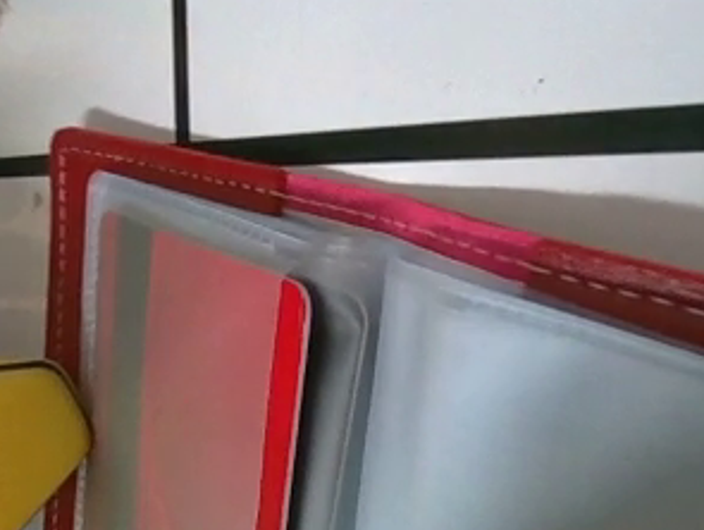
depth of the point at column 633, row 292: 0.082 meters
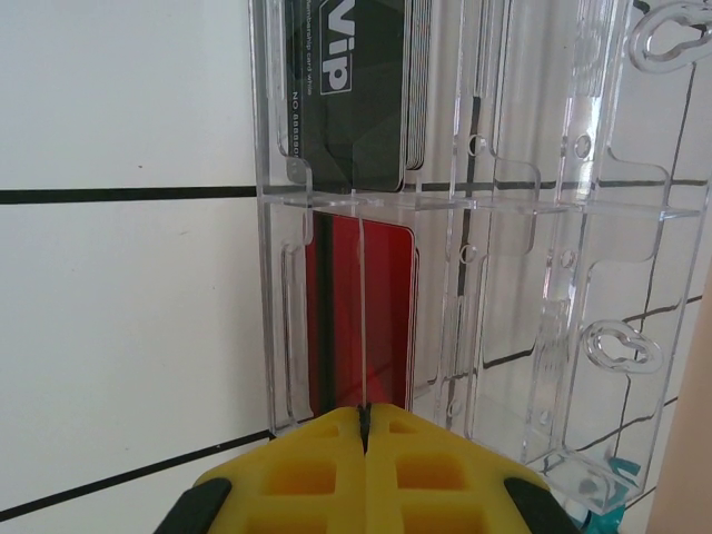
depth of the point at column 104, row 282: 0.138 meters
